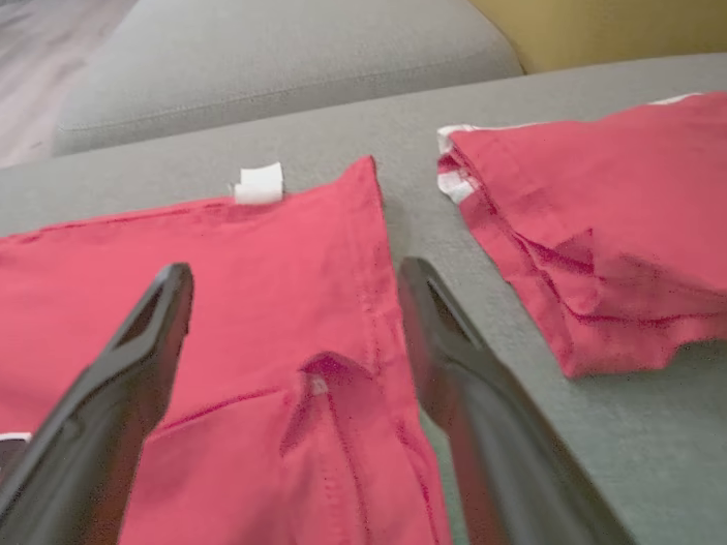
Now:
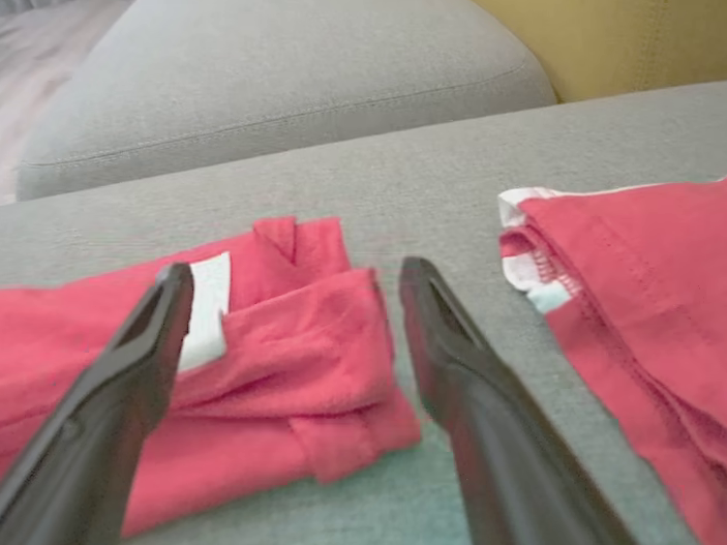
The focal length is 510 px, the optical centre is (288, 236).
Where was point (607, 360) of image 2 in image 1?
[496, 231]
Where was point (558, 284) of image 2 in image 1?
[466, 183]
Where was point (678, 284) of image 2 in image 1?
[540, 177]
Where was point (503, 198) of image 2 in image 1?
[439, 132]
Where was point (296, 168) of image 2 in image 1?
[293, 123]
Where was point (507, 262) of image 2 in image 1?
[440, 177]
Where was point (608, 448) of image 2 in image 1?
[488, 279]
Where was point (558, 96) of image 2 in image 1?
[524, 72]
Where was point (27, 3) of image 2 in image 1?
out of view
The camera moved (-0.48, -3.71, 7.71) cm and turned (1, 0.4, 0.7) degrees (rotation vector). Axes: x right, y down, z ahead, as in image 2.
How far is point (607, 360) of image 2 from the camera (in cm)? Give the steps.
Same point in image 1: (496, 231)
Lens distortion: small
Corrected for the turn = (496, 231) rotated by (-1, -0.4, -0.7) degrees = (492, 237)
Disparity in y = 237 − 360 = -123 px
Pixels from centre = 237 − 236 = 1 px
Depth = (focal length × move down − pixels from centre × move ahead) ÷ disparity = (510 × (-3.71) − 1 × 7.71) ÷ (-123) = (-1892.1 − 7.71) ÷ (-123) = -1899.81 ÷ (-123) = 15.4 cm
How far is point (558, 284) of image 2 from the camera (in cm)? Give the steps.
Same point in image 1: (466, 183)
Lens distortion: small
Corrected for the turn = (466, 183) rotated by (-1, -0.4, -0.7) degrees = (461, 190)
Disparity in x = 461 − 558 = -97 px
Pixels from centre = 461 − 288 = 173 px
Depth = (focal length × move right − pixels from centre × move ahead) ÷ disparity = (510 × (-0.48) − 173 × 7.71) ÷ (-97) = (-244.8 − 1333.83) ÷ (-97) = -1578.63 ÷ (-97) = 16.3 cm
